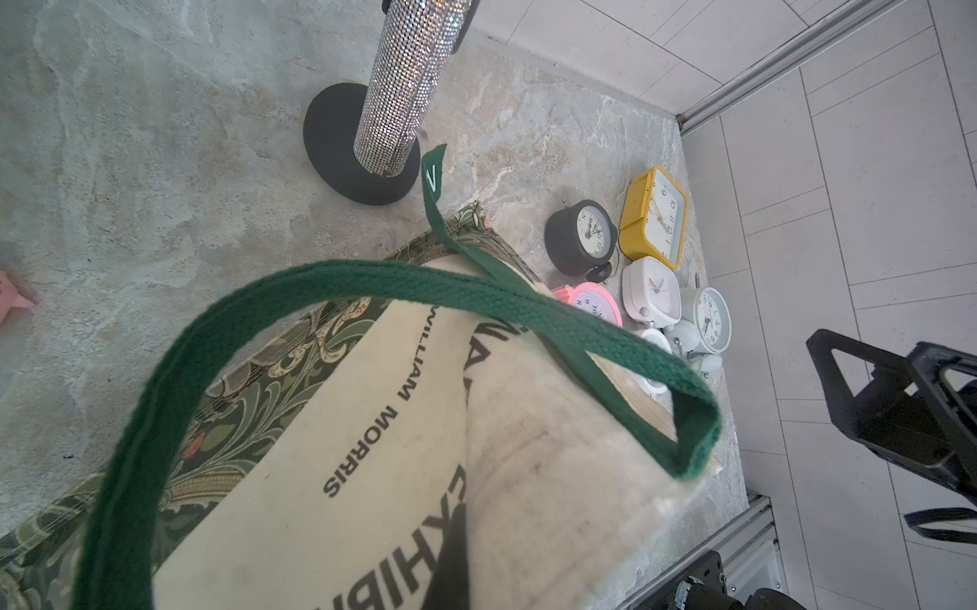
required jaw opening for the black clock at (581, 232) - 10.4 cm
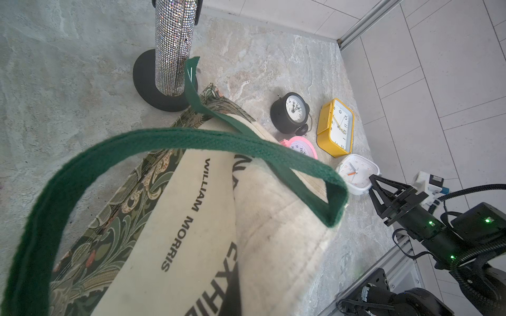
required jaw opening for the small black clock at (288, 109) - 9.7 cm
